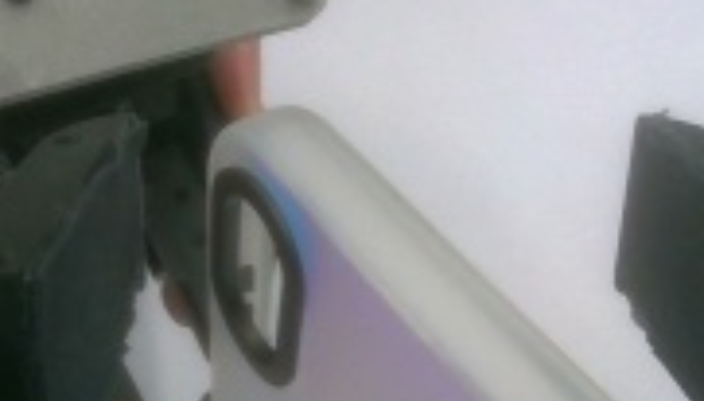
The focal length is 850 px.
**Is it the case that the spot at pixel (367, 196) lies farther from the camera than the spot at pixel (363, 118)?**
no

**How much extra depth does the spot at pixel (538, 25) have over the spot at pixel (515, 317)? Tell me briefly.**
It's 35.5 cm deeper.

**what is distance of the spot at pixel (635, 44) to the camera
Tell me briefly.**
Approximately 42.6 cm.

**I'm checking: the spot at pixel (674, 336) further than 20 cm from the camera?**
no

